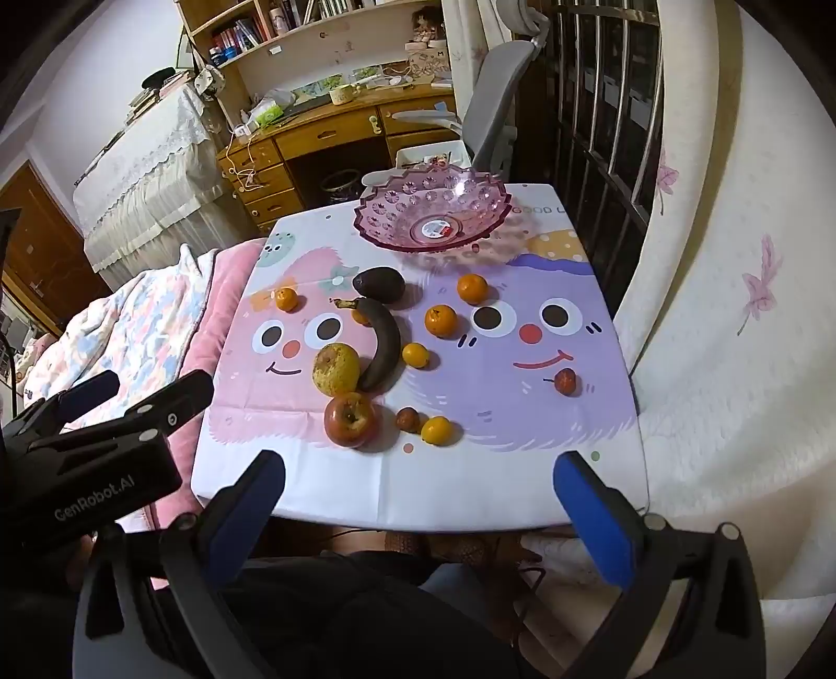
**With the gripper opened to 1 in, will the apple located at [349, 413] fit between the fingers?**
no

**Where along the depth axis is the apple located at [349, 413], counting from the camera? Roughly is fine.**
36 cm

